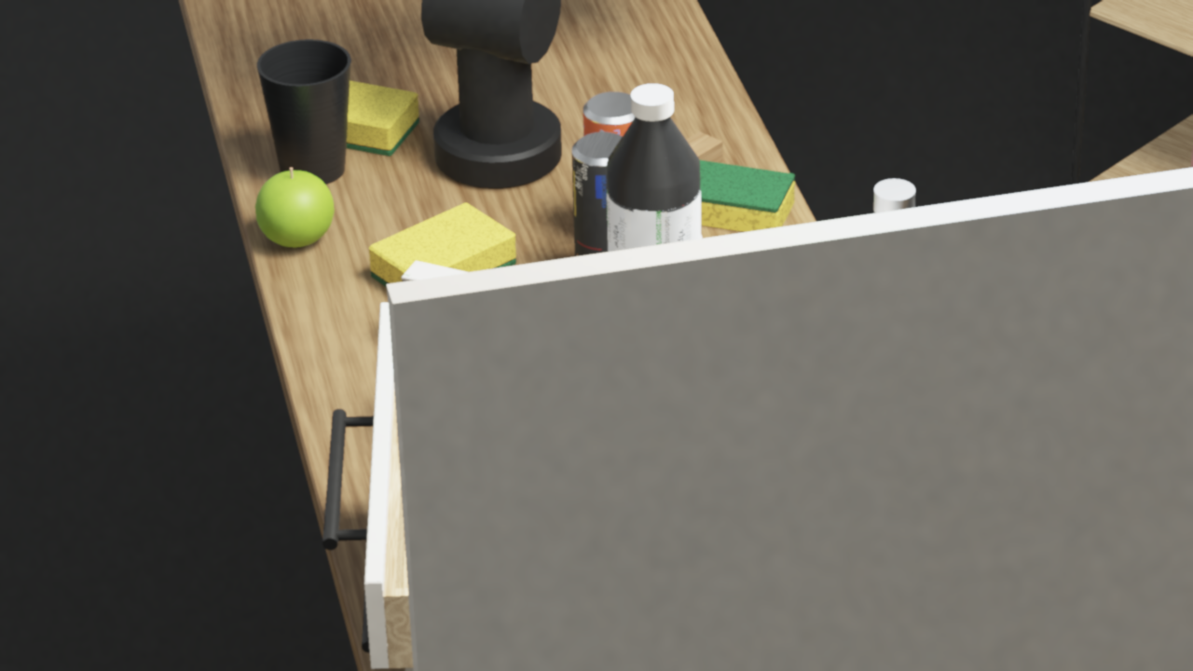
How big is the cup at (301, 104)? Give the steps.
Physical size ≈ 12.2 cm
Edges: (298, 170), (305, 39)
Apparent size = sqrt((305 - 298)^2 + (170 - 39)^2) = 131 px
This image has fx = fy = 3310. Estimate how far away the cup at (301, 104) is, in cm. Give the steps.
Depth = focal length * physical size / apparent size = 3310 * 12.2 / 131 = 308.3 cm
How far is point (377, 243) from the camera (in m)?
2.892
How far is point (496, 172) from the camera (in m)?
3.010
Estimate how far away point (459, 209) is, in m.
2.936
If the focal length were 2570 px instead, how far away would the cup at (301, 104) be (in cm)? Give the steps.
Depth = focal length * physical size / apparent size = 2570 * 12.2 / 131 = 239.3 cm
